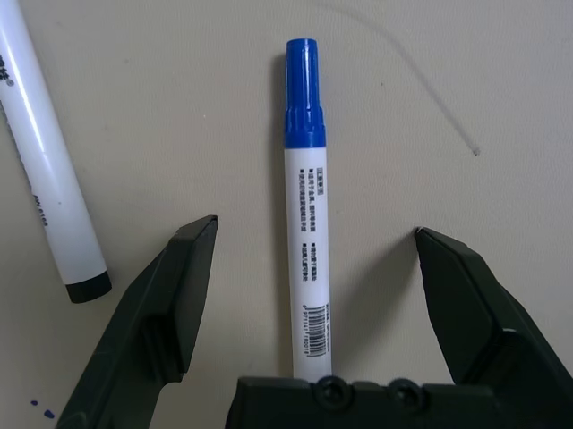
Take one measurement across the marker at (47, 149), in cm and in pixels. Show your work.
Real size ≈ 1.5 cm
Edge pixels: (21, 158), (63, 144)
Apparent size = √((63 - 21)² + (158 - 144)²) = 44 px
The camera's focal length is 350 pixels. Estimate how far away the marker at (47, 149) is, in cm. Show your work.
Distance from the camera = focal length × real size / apparent size = 350 × 1.5 / 44 = 11.9 cm
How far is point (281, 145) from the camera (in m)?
0.125
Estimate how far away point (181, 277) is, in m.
0.085
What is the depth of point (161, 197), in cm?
13.1
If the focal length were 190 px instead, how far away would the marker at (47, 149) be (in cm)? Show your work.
Distance from the camera = focal length × real size / apparent size = 190 × 1.5 / 44 = 6.5 cm
